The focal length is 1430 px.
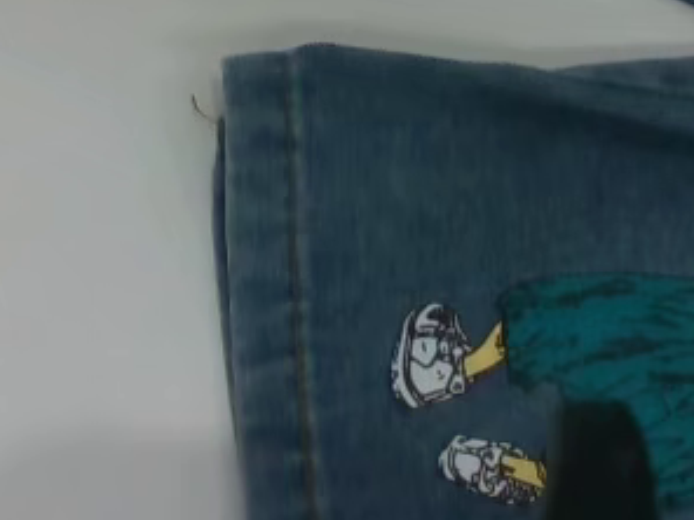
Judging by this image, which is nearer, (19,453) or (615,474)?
(615,474)

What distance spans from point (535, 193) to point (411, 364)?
5.4 cm

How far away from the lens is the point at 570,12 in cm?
37.2

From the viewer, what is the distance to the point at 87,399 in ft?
1.091

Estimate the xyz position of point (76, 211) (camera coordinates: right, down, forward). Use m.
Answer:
(-0.063, -0.012, 0.343)

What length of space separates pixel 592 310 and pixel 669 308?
21 millimetres

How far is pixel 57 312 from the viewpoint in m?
0.337

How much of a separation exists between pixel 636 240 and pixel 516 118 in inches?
1.70

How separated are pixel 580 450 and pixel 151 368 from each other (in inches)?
9.08

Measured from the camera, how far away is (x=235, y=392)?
0.337 meters

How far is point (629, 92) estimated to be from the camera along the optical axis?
36.4 cm

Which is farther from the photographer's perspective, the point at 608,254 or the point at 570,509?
the point at 608,254

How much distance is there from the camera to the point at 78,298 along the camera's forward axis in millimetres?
338

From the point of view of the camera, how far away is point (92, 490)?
328 mm

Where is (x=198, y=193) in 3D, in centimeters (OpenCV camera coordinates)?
(-3.6, -1.6, 34.8)

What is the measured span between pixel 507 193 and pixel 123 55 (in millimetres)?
101

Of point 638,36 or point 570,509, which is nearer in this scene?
point 570,509

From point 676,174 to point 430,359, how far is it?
82 mm

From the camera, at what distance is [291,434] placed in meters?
0.336

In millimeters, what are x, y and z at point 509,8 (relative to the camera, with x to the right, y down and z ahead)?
(42, -66, 370)

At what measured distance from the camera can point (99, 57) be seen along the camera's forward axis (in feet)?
1.160
